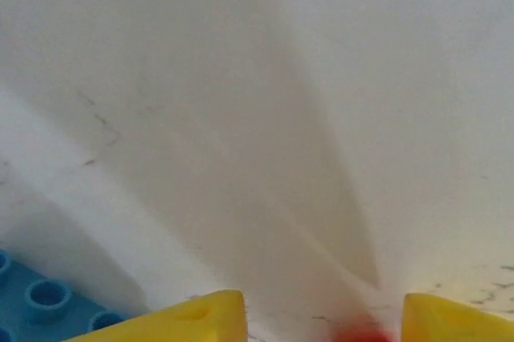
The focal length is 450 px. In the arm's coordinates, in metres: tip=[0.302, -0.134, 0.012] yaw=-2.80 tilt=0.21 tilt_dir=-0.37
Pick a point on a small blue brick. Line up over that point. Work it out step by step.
Small blue brick: at (12, 310)
Going straight down, the gripper lands at: (326, 306)
Error right in the picture ≈ -0.068 m
Error up in the picture ≈ 0.000 m
Picture right, in the arm's axes = (cos(yaw), sin(yaw)) = (cos(-2.80), sin(-2.80)) = (-0.942, -0.335)
Picture up, in the arm's axes = (-sin(yaw), cos(yaw)) = (0.335, -0.942)
Move = error right × picture right + error up × picture up = -0.068 × (-0.942, -0.335) + 0.000 × (0.335, -0.942) = (0.064, 0.023) m
New position = tip + move = (0.302, -0.134) + (0.064, 0.023) = (0.366, -0.111) m
Length of the move = √(0.064² + 0.023²) = 0.068 m
Lined up to begin with (within 0.02 m)? 0.068 ≥ 0.02, so no
